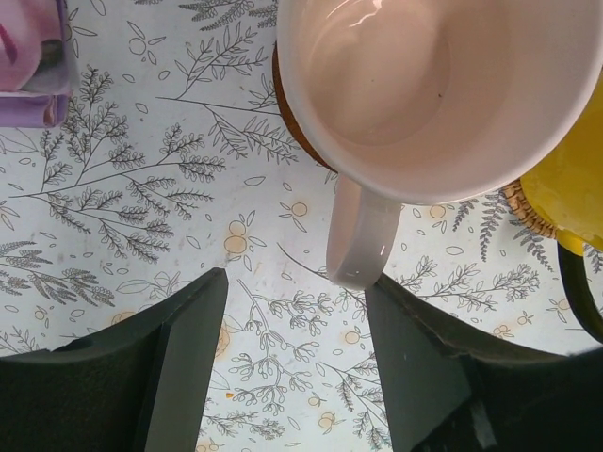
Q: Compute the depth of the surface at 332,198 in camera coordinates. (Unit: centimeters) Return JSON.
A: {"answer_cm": 20.4}
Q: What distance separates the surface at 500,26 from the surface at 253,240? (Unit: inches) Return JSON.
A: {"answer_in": 5.9}
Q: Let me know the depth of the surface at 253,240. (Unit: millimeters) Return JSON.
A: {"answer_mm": 211}
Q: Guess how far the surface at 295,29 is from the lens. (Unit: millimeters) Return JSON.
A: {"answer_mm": 102}
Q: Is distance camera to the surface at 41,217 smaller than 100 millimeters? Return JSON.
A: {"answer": false}
